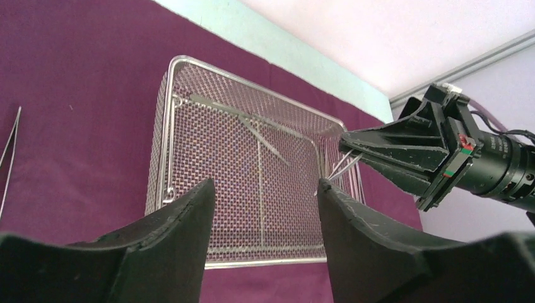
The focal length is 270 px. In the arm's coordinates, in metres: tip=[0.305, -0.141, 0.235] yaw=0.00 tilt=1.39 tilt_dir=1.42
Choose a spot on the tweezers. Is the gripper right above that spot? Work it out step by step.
Tweezers: at (12, 140)
Going straight down, the gripper lands at: (144, 235)
Error right in the image ≈ -0.137 m
Error up in the image ≈ 0.074 m
Image right, in the arm's axes = (cos(yaw), sin(yaw)) = (cos(0.00), sin(0.00)) = (1.000, 0.000)
Image up, in the arm's axes = (-sin(yaw), cos(yaw)) = (0.000, 1.000)
Move = error right * image right + error up * image up = -0.137 * (1.000, 0.000) + 0.074 * (0.000, 1.000) = (-0.137, 0.074) m
Goal = tip + move = (0.305, -0.141) + (-0.137, 0.074) = (0.168, -0.067) m
Length of the move = sqrt((-0.137)^2 + 0.074^2) = 0.156 m
Lined up (within 0.02 m)? 0.156 >= 0.02, so no
